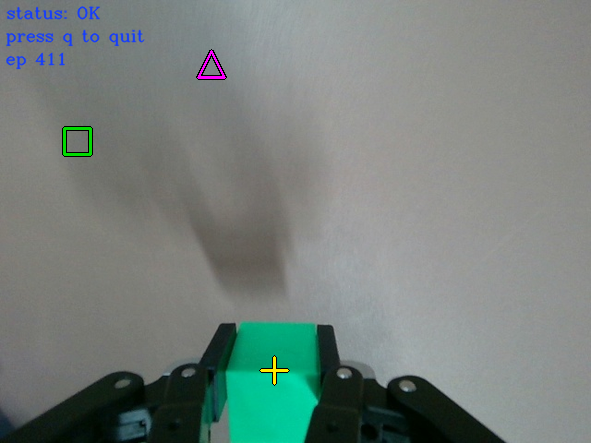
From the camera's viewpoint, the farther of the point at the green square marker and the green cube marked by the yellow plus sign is the point at the green square marker.
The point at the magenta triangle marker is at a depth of 0.189 metres.
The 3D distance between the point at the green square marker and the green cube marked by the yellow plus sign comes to 0.165 metres.
